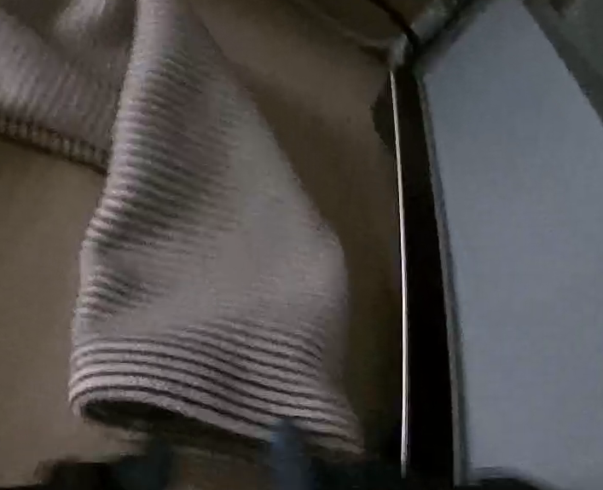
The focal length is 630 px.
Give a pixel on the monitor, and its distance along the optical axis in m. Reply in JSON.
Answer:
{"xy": [556, 255], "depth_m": 0.215}

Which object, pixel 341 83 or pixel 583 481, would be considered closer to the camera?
pixel 583 481

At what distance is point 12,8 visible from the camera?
209 millimetres

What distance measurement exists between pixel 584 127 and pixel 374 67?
0.222 m

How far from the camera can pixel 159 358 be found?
0.149 meters

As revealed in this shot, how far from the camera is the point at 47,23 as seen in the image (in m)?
0.223

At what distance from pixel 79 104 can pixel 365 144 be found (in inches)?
6.98

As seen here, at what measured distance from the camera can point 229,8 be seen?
0.358m

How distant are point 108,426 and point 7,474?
0.094ft

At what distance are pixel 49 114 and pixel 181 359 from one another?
0.100 meters

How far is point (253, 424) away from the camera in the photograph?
155 mm

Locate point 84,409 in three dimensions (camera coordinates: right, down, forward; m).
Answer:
(-0.052, 0.040, 0.146)

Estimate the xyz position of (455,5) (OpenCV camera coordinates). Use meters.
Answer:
(0.107, -0.161, 0.408)

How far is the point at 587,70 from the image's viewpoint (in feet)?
0.817

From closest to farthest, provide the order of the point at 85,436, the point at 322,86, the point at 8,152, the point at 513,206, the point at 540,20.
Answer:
1. the point at 85,436
2. the point at 8,152
3. the point at 513,206
4. the point at 540,20
5. the point at 322,86

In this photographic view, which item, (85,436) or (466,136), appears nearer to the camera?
(85,436)

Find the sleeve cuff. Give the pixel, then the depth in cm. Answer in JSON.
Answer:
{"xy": [207, 373], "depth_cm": 15.4}

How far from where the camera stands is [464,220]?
0.280 metres

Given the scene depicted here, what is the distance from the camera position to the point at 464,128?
12.82 inches
